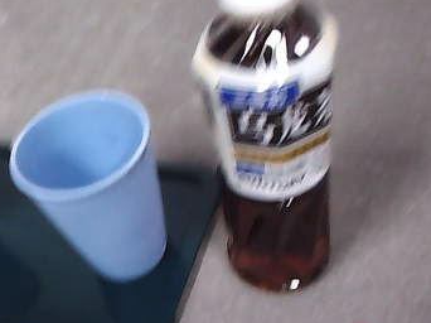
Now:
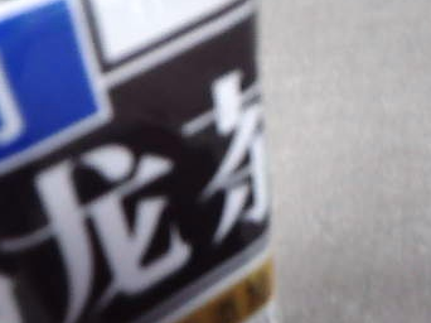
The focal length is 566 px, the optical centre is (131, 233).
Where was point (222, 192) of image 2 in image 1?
[320, 111]
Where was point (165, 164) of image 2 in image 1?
[308, 105]
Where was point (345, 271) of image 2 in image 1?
[378, 148]
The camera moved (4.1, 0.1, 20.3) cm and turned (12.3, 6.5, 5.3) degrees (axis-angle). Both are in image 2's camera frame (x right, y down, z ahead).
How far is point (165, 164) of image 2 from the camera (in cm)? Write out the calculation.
Same point in image 1: (308, 105)
Lens distortion: small
Corrected for the turn = (308, 105) rotated by (-12.3, -6.5, -5.3) degrees = (229, 218)
Parallax in x = 229 - 165 = 64 px
Pixels from centre = 229 - 131 = 98 px
Depth = (focal length * move right - pixels from centre * move ahead) / parallax = (566 * 4.1 - 98 * 20.3) / 64 = (2320.6 - 1989.4) / 64 = 331.2 / 64 = 5.2 cm
